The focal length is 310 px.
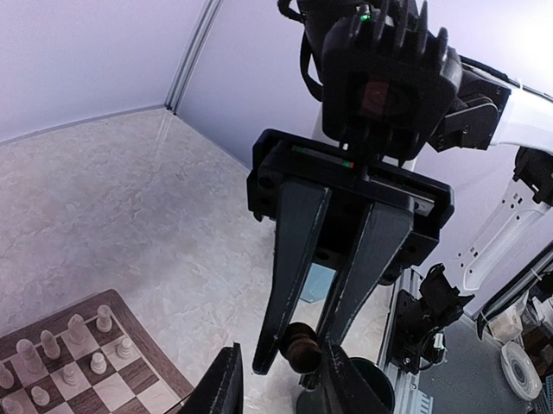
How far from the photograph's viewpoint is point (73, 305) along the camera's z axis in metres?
0.258

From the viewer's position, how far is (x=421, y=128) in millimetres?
80

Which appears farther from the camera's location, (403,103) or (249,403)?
(249,403)

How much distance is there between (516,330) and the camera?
602 millimetres

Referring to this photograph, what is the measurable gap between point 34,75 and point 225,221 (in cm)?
45.1

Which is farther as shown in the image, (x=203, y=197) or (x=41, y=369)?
(x=203, y=197)

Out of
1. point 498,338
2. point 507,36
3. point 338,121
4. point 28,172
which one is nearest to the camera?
point 338,121

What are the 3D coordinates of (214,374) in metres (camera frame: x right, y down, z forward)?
(-0.017, 0.046, 0.074)

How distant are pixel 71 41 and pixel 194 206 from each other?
39.5 cm

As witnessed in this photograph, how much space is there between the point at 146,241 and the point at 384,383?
0.364 m

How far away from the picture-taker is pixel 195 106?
2.596ft

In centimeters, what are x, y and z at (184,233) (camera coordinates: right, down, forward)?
(-14.2, 4.0, 45.3)

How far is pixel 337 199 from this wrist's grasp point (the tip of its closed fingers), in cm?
6.8

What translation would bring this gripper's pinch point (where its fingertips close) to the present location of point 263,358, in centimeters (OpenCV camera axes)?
(-0.6, 0.6, 1.1)

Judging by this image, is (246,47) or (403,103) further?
(246,47)

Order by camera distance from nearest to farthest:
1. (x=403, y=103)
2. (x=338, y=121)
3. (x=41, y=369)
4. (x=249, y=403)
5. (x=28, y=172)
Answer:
(x=403, y=103) → (x=338, y=121) → (x=41, y=369) → (x=249, y=403) → (x=28, y=172)

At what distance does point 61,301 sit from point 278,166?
309 mm

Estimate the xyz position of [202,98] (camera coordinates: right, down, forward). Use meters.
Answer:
(-0.202, -0.294, 0.774)

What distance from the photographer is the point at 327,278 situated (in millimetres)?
419

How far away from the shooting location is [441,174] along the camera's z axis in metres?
0.601

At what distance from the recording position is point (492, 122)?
17.9 centimetres

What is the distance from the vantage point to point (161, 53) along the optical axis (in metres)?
0.639

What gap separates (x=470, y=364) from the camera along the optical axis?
508 millimetres

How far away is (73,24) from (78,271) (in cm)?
43.0

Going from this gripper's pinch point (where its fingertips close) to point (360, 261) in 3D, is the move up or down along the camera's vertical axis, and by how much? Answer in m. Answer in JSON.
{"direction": "up", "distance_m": 0.031}

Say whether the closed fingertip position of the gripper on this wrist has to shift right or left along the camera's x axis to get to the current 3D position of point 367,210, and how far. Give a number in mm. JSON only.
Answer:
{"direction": "right", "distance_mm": 35}
